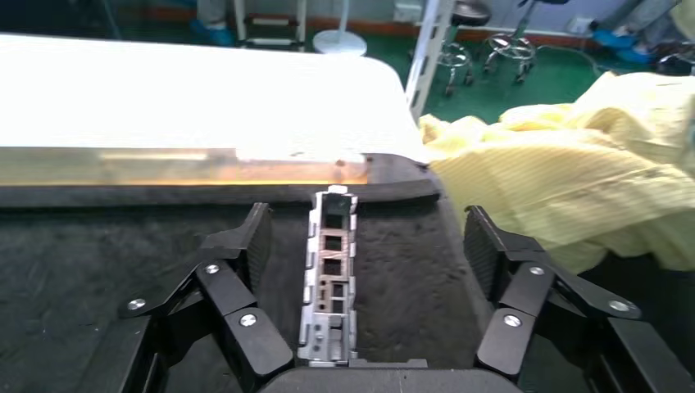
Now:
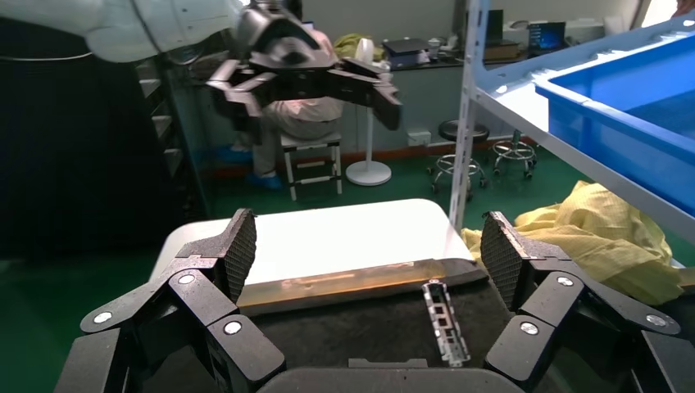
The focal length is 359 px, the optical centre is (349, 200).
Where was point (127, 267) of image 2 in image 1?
hidden
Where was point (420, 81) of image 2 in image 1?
out of view
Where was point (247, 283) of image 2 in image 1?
[5, 145]
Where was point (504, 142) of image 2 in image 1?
[503, 35]
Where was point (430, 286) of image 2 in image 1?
[328, 198]
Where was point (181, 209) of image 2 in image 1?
hidden
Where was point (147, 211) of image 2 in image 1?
hidden
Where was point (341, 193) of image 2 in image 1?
hidden
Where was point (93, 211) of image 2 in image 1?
out of view
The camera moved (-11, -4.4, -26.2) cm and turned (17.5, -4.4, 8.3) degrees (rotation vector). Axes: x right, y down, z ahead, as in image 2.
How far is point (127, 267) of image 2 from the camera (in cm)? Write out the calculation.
In image 1: hidden, so can't triangulate
Depth by eye ≈ 195.3 cm
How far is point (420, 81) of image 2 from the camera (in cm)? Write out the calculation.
In image 1: out of view, so can't triangulate
Depth by eye ≈ 255.4 cm
